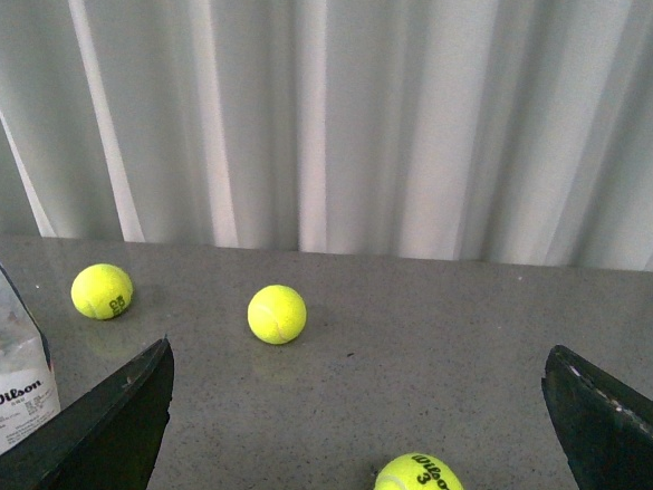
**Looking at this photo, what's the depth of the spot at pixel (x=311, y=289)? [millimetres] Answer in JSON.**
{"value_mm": 624}

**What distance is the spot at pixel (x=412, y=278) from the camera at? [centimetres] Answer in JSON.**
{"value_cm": 65.8}

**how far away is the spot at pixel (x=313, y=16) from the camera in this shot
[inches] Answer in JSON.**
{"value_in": 21.4}

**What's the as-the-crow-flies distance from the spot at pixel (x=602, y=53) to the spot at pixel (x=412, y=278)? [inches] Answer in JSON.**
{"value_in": 14.5}

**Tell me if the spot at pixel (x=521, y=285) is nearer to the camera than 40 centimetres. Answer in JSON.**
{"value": false}

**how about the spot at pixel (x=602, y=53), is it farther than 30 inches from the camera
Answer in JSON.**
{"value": false}

